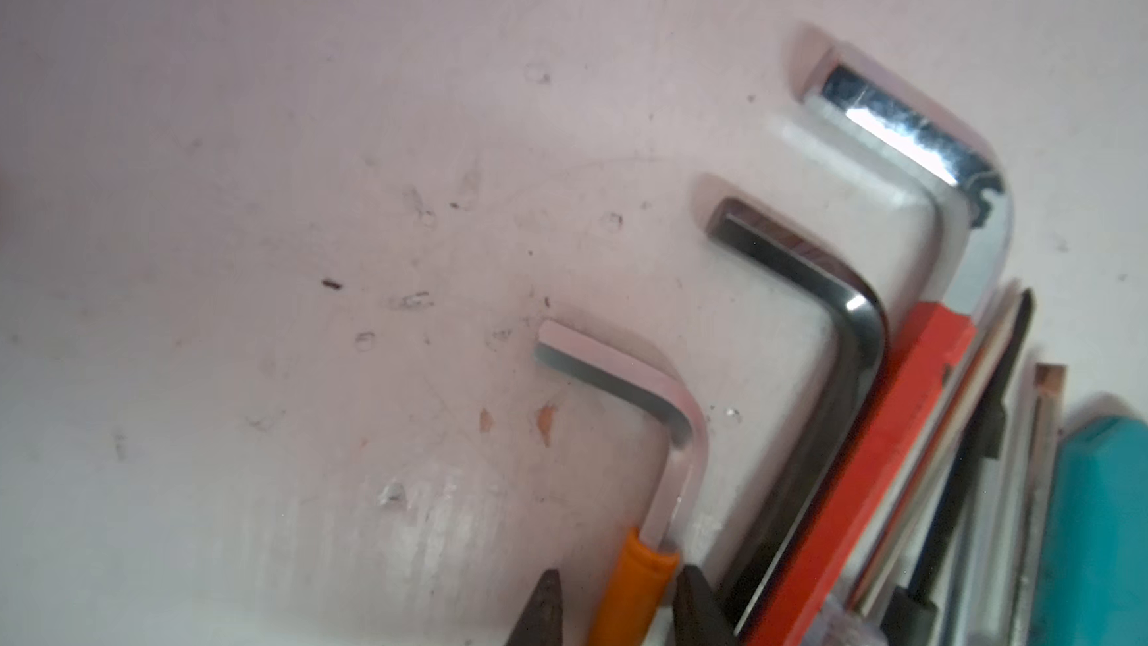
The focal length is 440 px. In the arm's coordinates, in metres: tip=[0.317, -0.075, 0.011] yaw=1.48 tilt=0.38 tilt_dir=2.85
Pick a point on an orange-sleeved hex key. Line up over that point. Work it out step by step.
Orange-sleeved hex key: at (645, 568)
Spot straight below the gripper: (612, 601)
Gap right in the image ≈ 0.006 m
Gap up in the image ≈ 0.008 m
Image right, in the arm's axes = (cos(yaw), sin(yaw)) = (cos(1.48), sin(1.48)) = (0.091, 0.996)
Image up, in the arm's axes = (-sin(yaw), cos(yaw)) = (-0.996, 0.091)
Move = gap right × image right + gap up × image up = 0.006 × (0.091, 0.996) + 0.008 × (-0.996, 0.091) = (-0.007, 0.007) m
Target = tip + move = (0.317, -0.075) + (-0.007, 0.007) = (0.310, -0.068) m
Distance to move = √((-0.007)² + 0.007²) = 0.010 m
Already lined up (within 0.02 m)? 0.010 < 0.02, so yes
